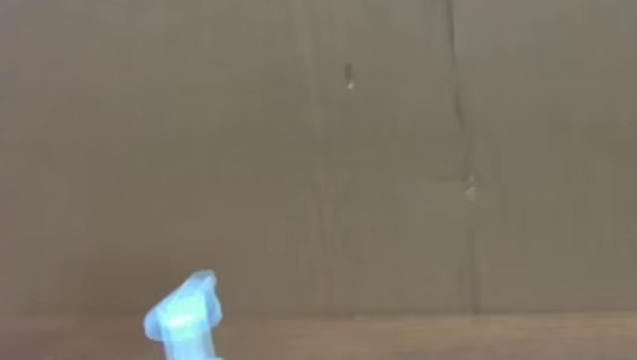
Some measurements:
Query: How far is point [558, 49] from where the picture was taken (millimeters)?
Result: About 558mm from the camera.
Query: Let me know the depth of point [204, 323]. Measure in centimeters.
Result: Approximately 34.6cm.
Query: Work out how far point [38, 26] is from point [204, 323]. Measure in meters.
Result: It's about 0.492m.
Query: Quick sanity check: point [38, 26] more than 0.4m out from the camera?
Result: yes
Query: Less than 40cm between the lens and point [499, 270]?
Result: no
